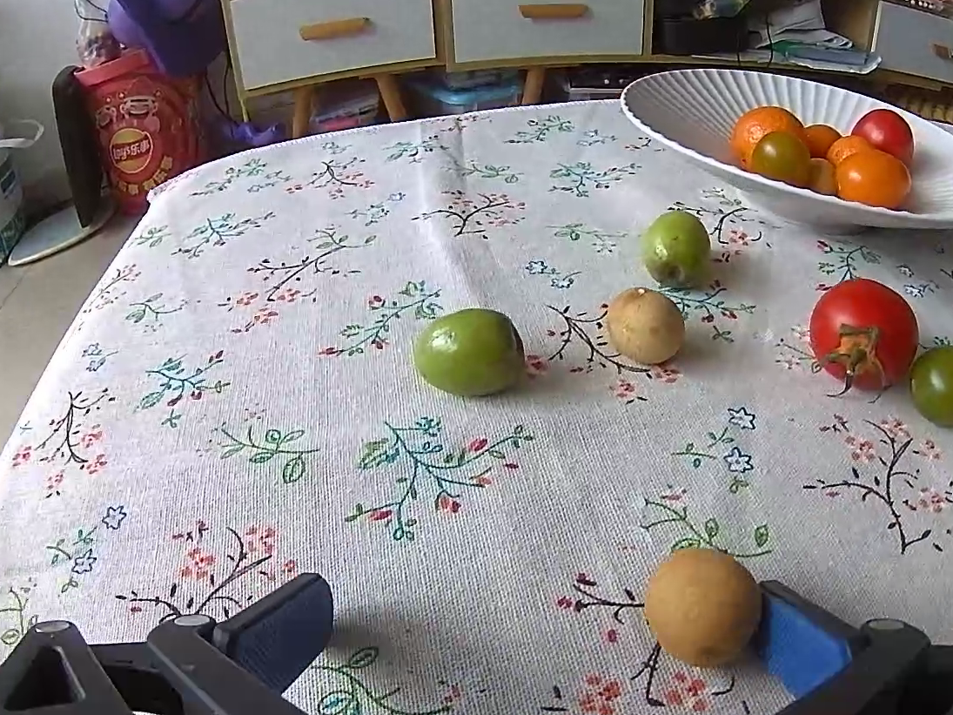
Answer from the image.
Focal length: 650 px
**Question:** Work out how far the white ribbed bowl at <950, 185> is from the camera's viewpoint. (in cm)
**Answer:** Its depth is about 27.6 cm.

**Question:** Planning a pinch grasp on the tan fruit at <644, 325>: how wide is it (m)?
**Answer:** 0.027 m

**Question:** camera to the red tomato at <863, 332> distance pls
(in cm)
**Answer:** 18.6 cm, roughly.

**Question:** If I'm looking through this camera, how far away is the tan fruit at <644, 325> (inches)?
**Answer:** I'd say 7.9 in.

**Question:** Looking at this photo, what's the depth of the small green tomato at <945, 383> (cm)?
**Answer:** 18.2 cm from the camera.

